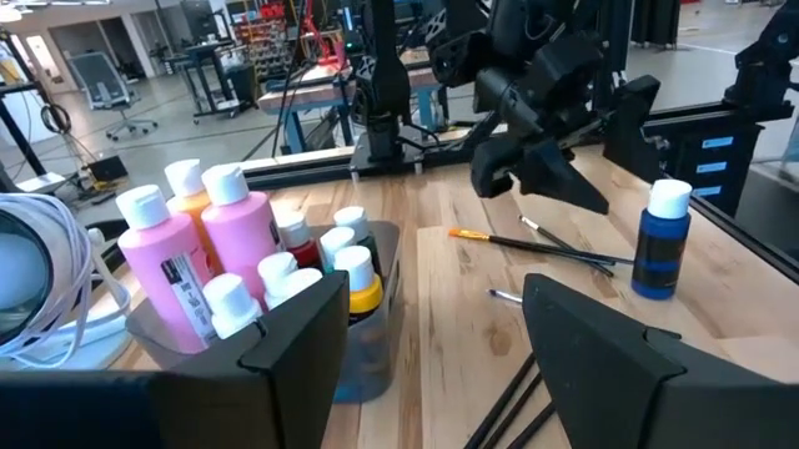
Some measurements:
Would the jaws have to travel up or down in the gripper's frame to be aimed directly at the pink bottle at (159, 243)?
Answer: down
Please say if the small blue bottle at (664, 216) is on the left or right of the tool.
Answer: right
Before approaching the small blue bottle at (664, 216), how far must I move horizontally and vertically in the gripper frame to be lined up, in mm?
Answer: right: 186 millimetres, then down: 39 millimetres
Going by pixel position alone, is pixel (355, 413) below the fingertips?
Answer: yes
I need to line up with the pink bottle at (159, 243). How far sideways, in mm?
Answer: left: 173 millimetres
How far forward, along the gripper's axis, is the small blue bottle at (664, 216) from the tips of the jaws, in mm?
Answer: 190 millimetres
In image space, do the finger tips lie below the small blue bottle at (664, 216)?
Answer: yes
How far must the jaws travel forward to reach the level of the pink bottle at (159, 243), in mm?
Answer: 152 millimetres
